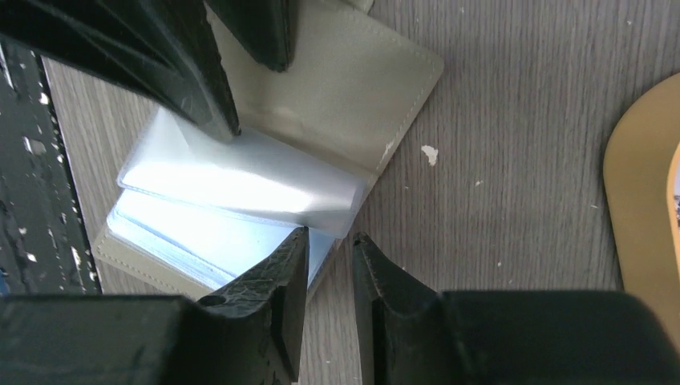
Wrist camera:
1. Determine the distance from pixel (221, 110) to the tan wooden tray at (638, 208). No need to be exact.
16 cm.
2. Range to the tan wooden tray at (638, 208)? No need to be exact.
13 cm.
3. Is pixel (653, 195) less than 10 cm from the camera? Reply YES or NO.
NO.
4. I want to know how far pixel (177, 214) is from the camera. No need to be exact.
18 cm.
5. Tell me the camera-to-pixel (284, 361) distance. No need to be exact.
9 cm.
